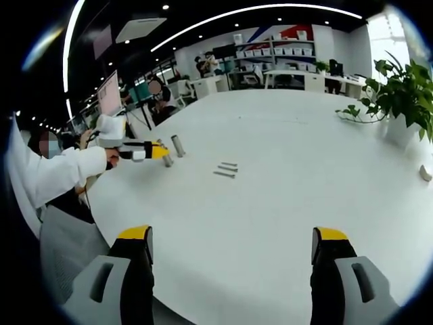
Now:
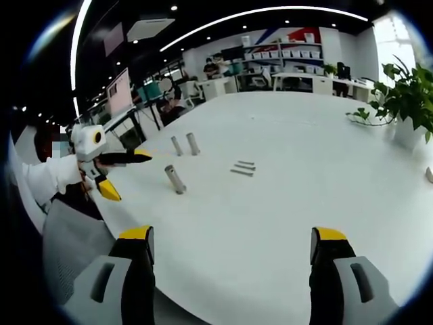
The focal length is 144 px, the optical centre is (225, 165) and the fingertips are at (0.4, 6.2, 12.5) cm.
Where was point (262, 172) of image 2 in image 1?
[245, 174]
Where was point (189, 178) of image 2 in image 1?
[174, 181]
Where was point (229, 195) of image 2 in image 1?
[211, 197]
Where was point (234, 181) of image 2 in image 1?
[218, 183]
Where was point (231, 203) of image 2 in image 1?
[213, 205]
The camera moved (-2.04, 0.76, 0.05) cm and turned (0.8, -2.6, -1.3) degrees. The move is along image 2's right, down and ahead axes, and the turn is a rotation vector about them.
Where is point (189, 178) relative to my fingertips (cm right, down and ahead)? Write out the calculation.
Same point in image 1: (174, 181)
Lens distortion: small
Corrected for the turn = (174, 181) rotated by (-0.8, 2.6, 1.3) degrees = (181, 182)
Parallax in x = 181 − 189 = -8 px, too small to triangulate
Estimated depth ≈ 33.3 cm
Right of the camera ≈ -8.7 cm
Down from the camera ≈ 3.1 cm
Offset = (right, down, depth) − fingertips = (-8.7, 3.1, 33.3) − (0.4, 6.2, 12.5) = (-9.1, -3.1, 20.8) cm
Between the fingers? no
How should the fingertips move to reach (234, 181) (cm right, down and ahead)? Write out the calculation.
Same point in image 1: (218, 183)
Lens distortion: small
Corrected for the turn = (218, 183) rotated by (-0.8, 2.6, 1.3) degrees = (224, 185)
Parallax in x = 224 − 234 = -10 px
Pixels from centre = 224 − 225 = -1 px
Depth = (focal length × move right − pixels from centre × move ahead) ÷ parallax = (144 × (-2.04) − (-1) × 0.05) ÷ (-10) = (-293.76 − (-0.05)) ÷ (-10) = -293.71 ÷ (-10) = 29.4 cm
Right of the camera = (x − centre x) × depth ÷ focal length = (234 − 225) × 29.4 ÷ 144 = 1.8 cm
Down from the camera = (y − centre y) × depth ÷ focal length = (181 − 165) × 29.4 ÷ 144 = 3.3 cm
Offset = (right, down, depth) − fingertips = (1.8, 3.3, 29.4) − (0.4, 6.2, 12.5) = (1.4, -2.9, 16.9) cm
Between the fingers? no
